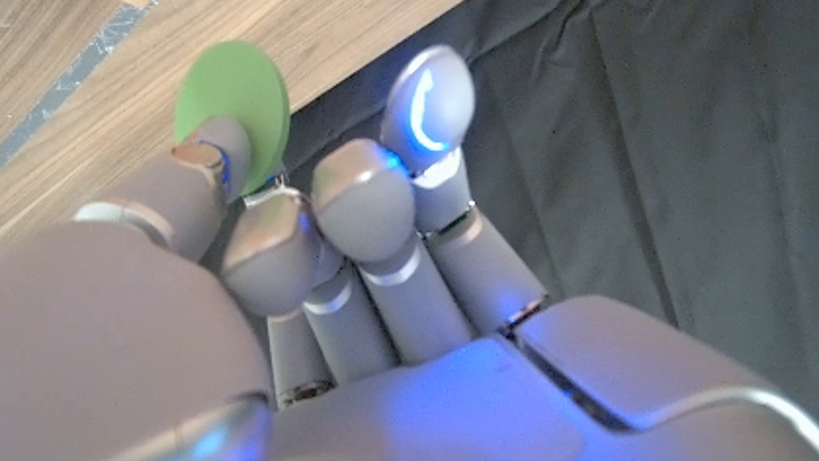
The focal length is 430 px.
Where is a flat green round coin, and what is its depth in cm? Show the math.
Location: (231, 96)
Opposite edges: (191, 67), (283, 158)
Apparent size = sqrt((283 - 191)^2 + (158 - 67)^2) = 129 px
Actual size: about 3.4 cm
Depth = focal length * actual size / apparent size = 430 * 3.4 / 129 = 11.3 cm
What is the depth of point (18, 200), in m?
0.528
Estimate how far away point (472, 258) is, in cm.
10.1
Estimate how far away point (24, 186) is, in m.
0.502
